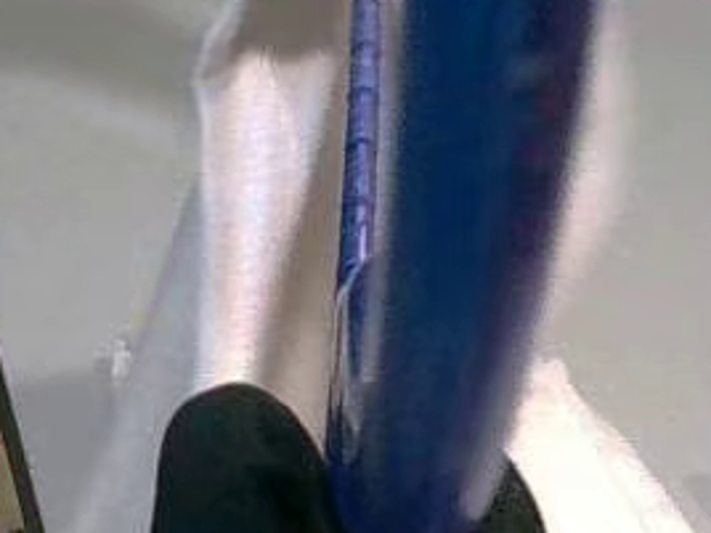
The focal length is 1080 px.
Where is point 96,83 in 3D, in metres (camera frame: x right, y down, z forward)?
(-0.117, -0.081, 0.473)

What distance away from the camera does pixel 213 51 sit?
0.468ft

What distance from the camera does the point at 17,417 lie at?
12.66 inches

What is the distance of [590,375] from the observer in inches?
16.31

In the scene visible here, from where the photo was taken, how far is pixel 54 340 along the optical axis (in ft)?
1.149

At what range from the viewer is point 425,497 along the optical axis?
65 mm

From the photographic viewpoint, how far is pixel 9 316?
1.159ft

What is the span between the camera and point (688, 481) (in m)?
0.386

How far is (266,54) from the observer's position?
14.1cm

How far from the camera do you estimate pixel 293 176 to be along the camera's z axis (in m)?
0.140
